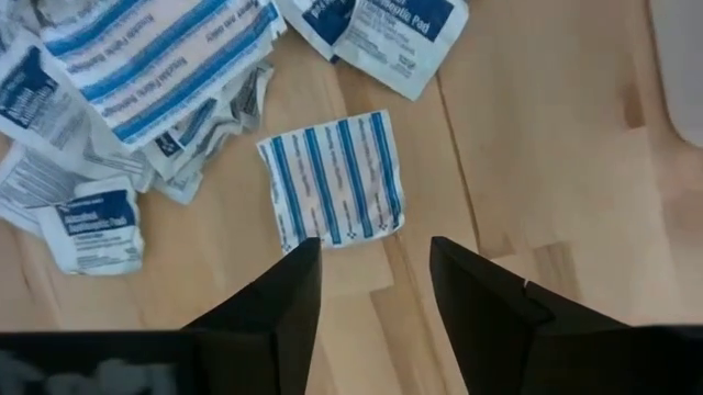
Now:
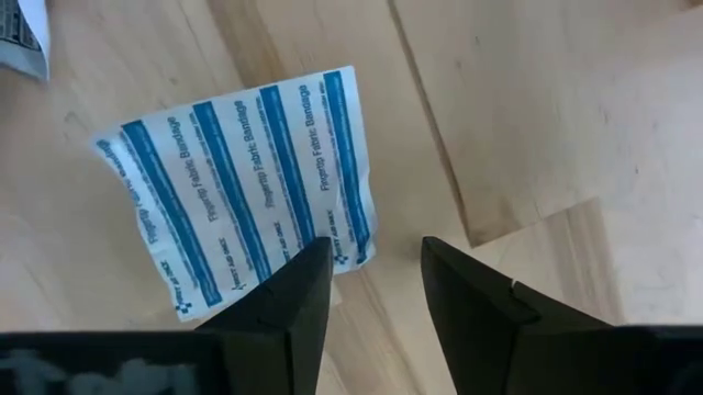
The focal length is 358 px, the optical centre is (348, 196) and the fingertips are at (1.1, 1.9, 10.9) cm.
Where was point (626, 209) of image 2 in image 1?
[588, 252]
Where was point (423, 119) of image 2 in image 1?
[458, 176]
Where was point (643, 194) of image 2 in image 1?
[599, 243]
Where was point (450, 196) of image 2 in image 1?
[470, 225]
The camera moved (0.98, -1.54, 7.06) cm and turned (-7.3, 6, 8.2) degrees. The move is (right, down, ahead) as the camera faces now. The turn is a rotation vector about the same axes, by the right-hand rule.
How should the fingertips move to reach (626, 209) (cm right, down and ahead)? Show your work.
Same point in image 1: (588, 252)
Lens distortion: small
With the camera's turn undone = (588, 252) rotated by (7.3, -6, -8.2) degrees = (538, 174)
Shift in x = 538 - 626 = -88 px
Pixels from centre = 538 - 348 = 190 px
Depth = (focal length * move right - pixels from centre * move ahead) / shift = (358 * 0.98 - 190 * 7.06) / (-88) = (350.84 - 1341.4) / (-88) = -990.56 / (-88) = 11.3 cm
Right of the camera = (x - centre x) * depth / focal length = (626 - 348) * 11.3 / 358 = 8.8 cm
Down from the camera = (y - centre y) * depth / focal length = (209 - 196) * 11.3 / 358 = 0.4 cm
From the fingertips = (right, down, depth) - fingertips = (8.8, 0.4, 11.3) - (1.1, 1.9, 10.9) = (7.7, -1.5, 0.4) cm
Between the fingers? no
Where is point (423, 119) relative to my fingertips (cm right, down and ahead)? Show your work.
Same point in image 1: (458, 176)
Lens distortion: small
With the camera's turn undone = (458, 176) rotated by (7.3, -6, -8.2) degrees = (413, 118)
Shift in x = 413 - 423 = -10 px
Pixels from centre = 413 - 348 = 65 px
Depth = (focal length * move right - pixels from centre * move ahead) / shift = (358 * 0.98 - 65 * 7.06) / (-10) = (350.84 - 458.9) / (-10) = -108.06 / (-10) = 10.8 cm
Right of the camera = (x - centre x) * depth / focal length = (423 - 348) * 10.8 / 358 = 2.3 cm
Down from the camera = (y - centre y) * depth / focal length = (119 - 196) * 10.8 / 358 = -2.3 cm
From the fingertips = (right, down, depth) - fingertips = (2.3, -2.3, 10.8) - (1.1, 1.9, 10.9) = (1.2, -4.2, -0.1) cm
Between the fingers? no
